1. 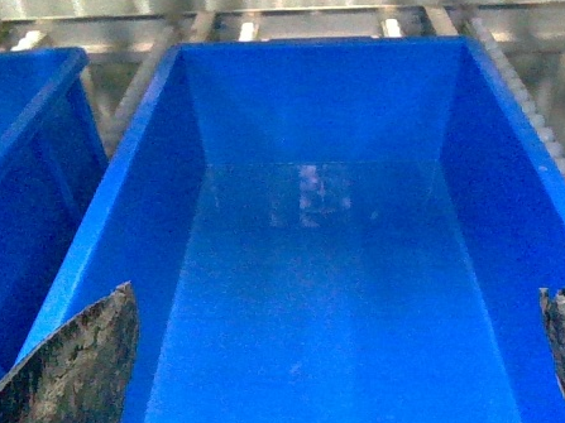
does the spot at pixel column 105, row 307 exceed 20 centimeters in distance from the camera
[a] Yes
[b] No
b
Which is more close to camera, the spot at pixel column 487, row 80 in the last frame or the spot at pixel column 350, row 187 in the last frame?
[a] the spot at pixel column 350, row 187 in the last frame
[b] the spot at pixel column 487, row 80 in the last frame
b
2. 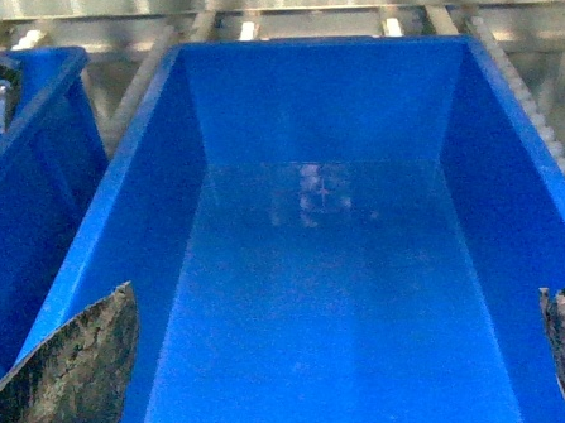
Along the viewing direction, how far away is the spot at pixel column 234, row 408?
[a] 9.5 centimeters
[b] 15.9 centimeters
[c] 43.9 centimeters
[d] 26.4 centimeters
c
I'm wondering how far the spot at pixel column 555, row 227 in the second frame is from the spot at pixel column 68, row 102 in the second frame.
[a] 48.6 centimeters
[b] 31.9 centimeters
a
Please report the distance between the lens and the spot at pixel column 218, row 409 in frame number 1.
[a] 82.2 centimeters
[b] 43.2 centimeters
b
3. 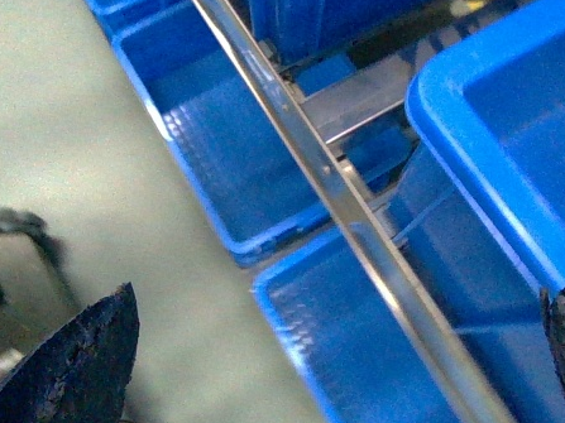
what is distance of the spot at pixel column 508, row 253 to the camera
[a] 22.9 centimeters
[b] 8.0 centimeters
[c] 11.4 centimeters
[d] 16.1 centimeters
d
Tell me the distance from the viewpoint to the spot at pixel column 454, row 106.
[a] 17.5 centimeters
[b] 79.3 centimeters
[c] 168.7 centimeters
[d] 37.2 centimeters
a
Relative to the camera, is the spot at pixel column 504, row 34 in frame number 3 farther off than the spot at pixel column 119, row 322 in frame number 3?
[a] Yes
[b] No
a
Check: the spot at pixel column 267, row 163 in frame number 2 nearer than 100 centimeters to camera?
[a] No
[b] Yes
b
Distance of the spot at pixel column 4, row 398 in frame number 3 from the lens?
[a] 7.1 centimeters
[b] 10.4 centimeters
a
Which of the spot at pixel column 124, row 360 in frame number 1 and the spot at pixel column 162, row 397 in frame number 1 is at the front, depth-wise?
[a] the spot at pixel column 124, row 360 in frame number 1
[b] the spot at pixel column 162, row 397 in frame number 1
a
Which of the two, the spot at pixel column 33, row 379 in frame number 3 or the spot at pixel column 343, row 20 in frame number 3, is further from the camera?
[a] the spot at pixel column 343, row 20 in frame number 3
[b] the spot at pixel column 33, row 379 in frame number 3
a
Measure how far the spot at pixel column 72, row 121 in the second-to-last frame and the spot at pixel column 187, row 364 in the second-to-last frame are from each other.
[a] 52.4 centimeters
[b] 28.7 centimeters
b
